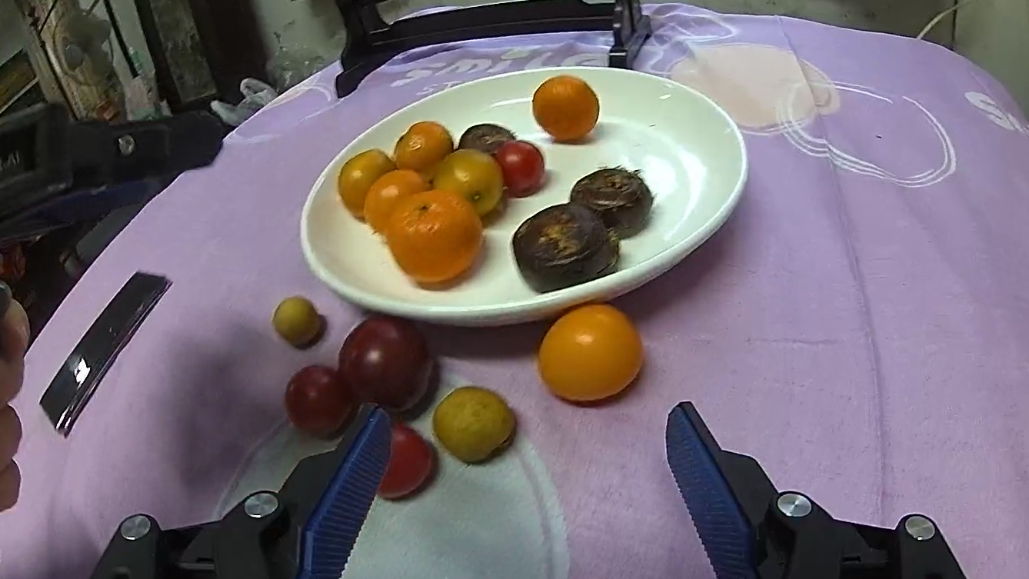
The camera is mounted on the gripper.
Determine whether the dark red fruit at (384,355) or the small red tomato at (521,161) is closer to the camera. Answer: The dark red fruit.
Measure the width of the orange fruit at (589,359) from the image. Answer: 3.9 centimeters.
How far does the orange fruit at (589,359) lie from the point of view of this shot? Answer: 16.3 centimeters.
